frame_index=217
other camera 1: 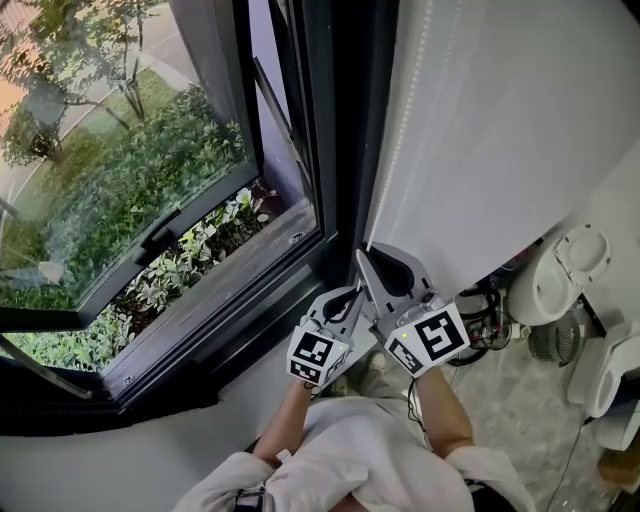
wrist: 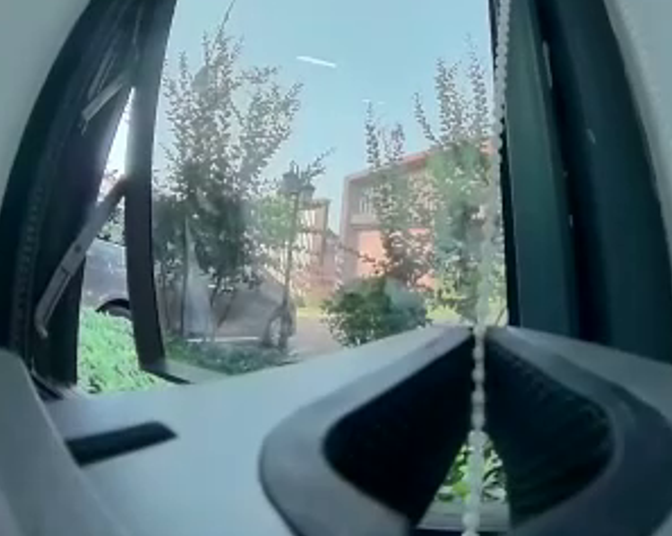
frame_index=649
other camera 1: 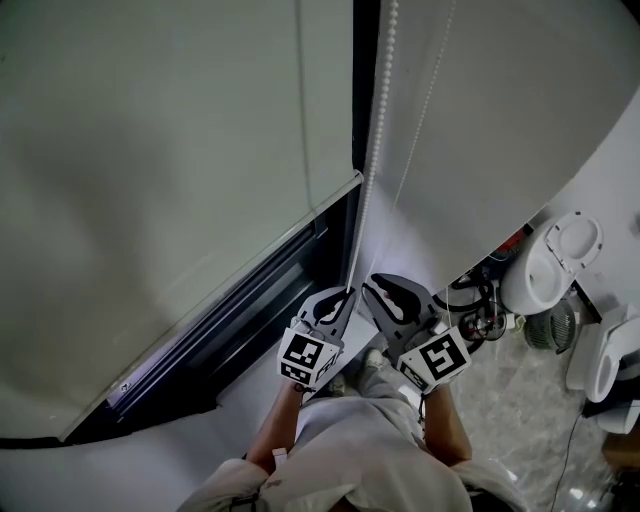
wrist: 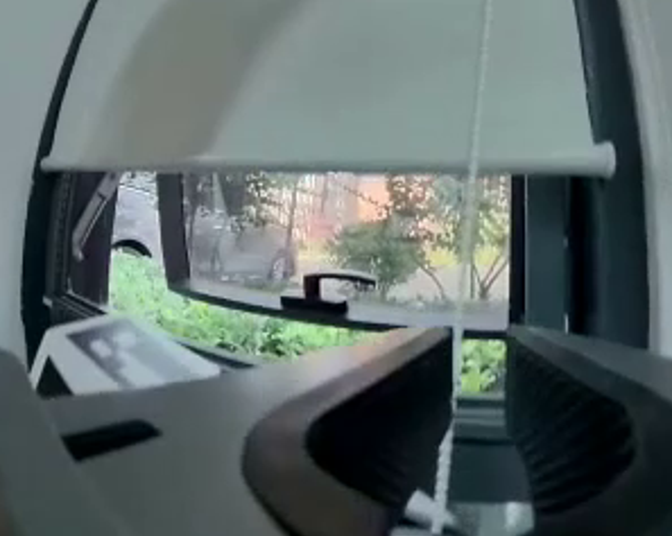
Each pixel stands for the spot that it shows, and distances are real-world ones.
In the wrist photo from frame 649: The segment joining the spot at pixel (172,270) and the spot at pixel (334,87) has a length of 59 cm.
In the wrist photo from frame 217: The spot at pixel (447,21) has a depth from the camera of 35 cm.
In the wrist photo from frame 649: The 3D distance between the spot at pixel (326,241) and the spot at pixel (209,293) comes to 27 cm.
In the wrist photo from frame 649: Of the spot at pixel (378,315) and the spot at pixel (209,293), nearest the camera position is the spot at pixel (378,315).
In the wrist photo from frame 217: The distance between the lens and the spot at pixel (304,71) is 46 cm.
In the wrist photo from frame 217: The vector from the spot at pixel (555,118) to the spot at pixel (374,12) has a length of 36 cm.
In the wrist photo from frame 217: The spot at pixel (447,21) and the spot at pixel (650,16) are 33 cm apart.
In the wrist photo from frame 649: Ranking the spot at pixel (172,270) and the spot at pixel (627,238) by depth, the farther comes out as the spot at pixel (172,270).
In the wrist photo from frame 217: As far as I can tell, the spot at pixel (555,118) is 18 cm from the camera.
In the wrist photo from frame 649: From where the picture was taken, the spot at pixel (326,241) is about 58 cm away.
